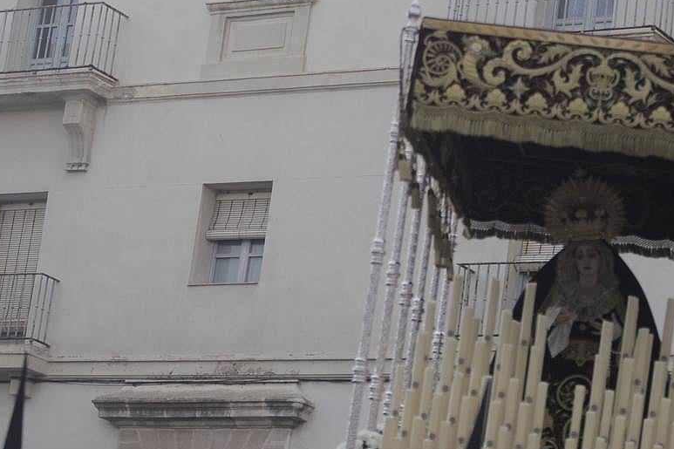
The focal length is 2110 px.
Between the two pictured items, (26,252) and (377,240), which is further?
(26,252)

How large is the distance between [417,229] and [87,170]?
29.7ft

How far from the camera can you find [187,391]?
19.3 metres

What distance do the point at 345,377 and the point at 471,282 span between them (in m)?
1.48

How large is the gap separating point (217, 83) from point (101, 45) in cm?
148

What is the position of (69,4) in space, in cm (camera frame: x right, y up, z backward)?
(-262, 215, -2071)

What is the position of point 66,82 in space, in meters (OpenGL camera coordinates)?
(-2.60, 1.37, -20.36)

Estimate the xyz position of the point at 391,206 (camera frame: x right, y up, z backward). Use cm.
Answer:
(49, 16, -1870)

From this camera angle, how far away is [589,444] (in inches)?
431

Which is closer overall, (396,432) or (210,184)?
(396,432)

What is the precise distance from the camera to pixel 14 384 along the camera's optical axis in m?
20.1

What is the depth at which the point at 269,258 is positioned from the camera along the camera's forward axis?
19.4m

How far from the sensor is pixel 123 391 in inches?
770

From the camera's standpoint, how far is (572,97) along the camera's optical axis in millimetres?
11211

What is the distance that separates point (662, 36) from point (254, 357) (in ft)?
15.6

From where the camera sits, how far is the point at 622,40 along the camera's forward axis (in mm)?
11256

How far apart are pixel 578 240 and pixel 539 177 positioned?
71 centimetres

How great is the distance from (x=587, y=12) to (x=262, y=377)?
4350 millimetres

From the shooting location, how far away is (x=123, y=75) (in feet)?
67.9

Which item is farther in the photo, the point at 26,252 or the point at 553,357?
the point at 26,252

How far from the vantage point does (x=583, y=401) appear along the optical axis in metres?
11.5
